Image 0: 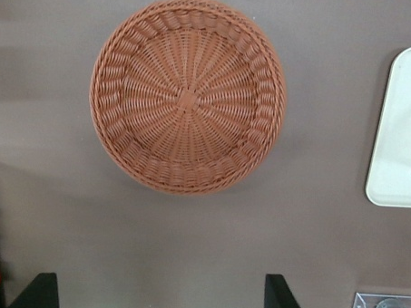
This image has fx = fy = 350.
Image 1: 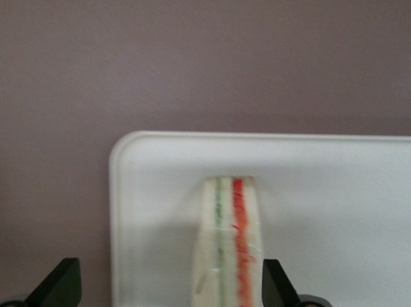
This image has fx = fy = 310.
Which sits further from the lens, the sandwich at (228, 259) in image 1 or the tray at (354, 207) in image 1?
tray
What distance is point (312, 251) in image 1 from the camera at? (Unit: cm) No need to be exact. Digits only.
33
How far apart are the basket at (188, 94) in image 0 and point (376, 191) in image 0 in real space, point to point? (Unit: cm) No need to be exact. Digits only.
37
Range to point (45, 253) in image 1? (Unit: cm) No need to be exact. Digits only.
32
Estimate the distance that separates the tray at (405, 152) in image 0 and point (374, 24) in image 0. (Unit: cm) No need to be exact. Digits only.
22
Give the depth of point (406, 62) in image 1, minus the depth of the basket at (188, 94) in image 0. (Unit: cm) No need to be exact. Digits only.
-25
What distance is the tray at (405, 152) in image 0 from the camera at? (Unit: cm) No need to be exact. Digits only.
61
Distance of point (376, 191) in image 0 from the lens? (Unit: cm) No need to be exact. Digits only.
62
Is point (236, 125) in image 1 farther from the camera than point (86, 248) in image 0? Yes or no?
no
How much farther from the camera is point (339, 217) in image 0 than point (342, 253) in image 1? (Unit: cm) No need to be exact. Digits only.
31
